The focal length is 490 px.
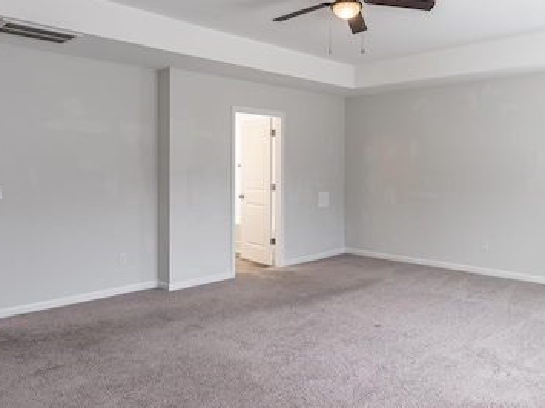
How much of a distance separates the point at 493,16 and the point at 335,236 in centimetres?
402

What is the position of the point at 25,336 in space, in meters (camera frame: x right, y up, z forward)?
(-1.94, -1.03, 4.05)

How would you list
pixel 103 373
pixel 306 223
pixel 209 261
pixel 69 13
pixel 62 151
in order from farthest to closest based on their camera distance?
1. pixel 306 223
2. pixel 209 261
3. pixel 62 151
4. pixel 69 13
5. pixel 103 373

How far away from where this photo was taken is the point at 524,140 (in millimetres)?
5551

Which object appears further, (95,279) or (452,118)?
(452,118)

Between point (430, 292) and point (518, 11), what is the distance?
2.92m

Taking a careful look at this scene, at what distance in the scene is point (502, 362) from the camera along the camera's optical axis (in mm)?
3411

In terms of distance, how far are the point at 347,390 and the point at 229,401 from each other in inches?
28.0

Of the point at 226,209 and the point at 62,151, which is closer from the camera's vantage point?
the point at 62,151

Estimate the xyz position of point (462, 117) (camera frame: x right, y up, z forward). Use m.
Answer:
(2.43, 1.11, 6.08)

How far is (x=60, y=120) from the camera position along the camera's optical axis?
15.8 ft

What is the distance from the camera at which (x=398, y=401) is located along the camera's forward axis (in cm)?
289

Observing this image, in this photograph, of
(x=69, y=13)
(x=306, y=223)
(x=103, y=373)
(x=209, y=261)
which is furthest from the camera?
(x=306, y=223)

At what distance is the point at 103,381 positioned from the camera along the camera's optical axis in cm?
323

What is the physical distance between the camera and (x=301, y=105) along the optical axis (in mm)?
6792

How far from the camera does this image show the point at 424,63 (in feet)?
19.0

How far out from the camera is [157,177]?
556 cm

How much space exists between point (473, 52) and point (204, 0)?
3.11 m

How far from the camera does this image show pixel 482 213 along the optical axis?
5.98 metres

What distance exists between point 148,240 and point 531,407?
4.04 m

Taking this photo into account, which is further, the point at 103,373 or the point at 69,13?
the point at 69,13

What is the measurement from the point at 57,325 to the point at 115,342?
0.75 meters

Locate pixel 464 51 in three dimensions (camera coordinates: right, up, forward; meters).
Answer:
(2.19, 1.75, 5.41)
